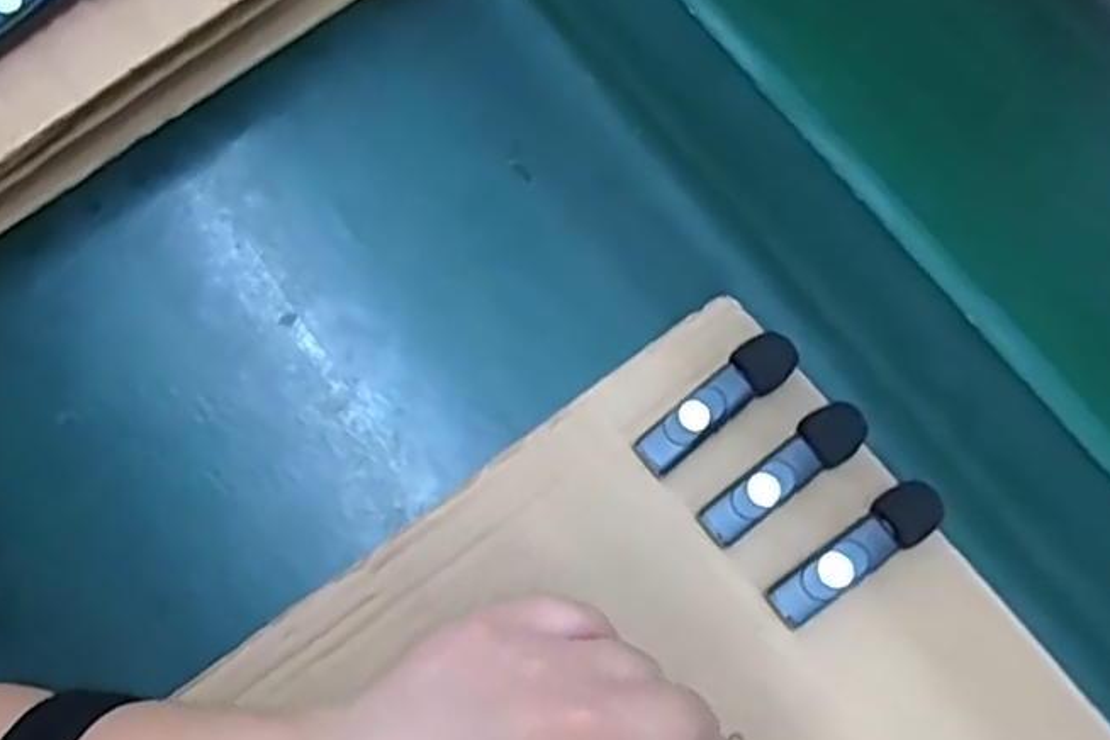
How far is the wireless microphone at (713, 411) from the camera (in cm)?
34.1
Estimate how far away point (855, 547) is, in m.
0.318
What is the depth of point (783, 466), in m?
0.326
